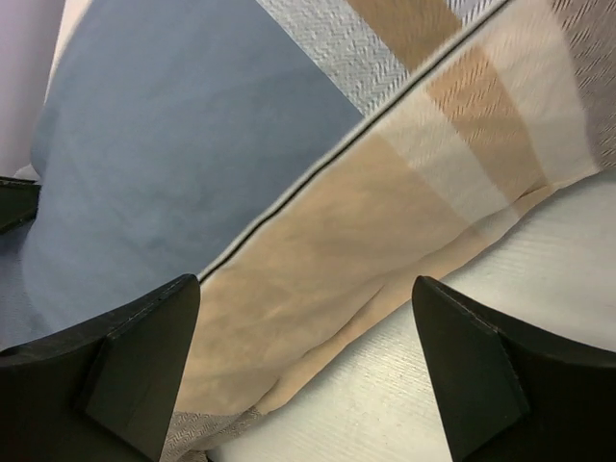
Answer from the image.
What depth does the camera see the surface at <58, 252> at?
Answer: Roughly 237mm
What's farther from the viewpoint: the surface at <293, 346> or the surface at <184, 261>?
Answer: The surface at <293, 346>
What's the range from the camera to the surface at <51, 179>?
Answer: Roughly 241mm
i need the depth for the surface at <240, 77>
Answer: Roughly 176mm
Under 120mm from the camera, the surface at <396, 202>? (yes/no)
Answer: No
